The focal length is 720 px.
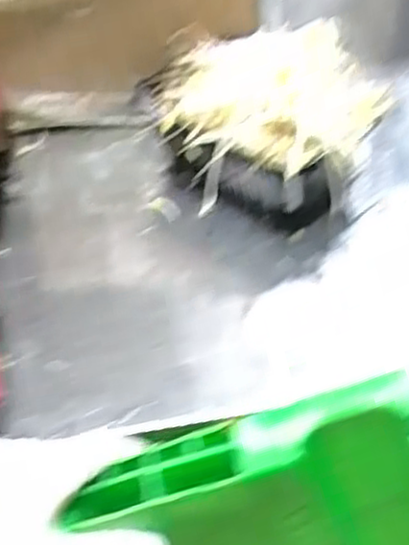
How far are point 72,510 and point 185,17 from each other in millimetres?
464

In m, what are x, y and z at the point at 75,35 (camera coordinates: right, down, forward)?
(-0.114, -0.210, 0.660)

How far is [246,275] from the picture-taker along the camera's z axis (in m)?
0.526

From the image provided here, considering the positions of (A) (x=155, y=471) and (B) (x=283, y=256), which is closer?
(A) (x=155, y=471)

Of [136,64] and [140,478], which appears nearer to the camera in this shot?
[140,478]

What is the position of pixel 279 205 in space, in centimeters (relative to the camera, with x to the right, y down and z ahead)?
(6.1, -5.3, 57.9)

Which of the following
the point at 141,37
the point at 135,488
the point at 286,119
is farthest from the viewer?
the point at 141,37

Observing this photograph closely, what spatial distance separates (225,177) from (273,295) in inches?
4.66

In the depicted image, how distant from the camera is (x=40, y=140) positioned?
0.698 meters

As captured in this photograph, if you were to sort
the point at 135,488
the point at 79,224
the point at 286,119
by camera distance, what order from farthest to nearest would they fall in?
the point at 79,224
the point at 286,119
the point at 135,488

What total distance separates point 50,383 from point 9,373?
3.3 centimetres

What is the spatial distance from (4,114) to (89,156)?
9.0 centimetres

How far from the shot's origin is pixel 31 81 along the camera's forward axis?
69.6 cm

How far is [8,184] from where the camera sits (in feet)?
2.060

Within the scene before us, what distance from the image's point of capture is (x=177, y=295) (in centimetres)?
51.8

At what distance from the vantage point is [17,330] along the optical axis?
1.665 ft

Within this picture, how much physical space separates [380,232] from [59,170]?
0.961ft

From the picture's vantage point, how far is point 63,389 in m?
0.470

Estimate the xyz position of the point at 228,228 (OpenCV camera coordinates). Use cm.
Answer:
(1.9, -3.4, 56.6)

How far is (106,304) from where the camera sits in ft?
1.718

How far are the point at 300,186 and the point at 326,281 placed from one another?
0.299ft

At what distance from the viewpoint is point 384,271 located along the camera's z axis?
1.702ft

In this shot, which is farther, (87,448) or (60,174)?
(60,174)
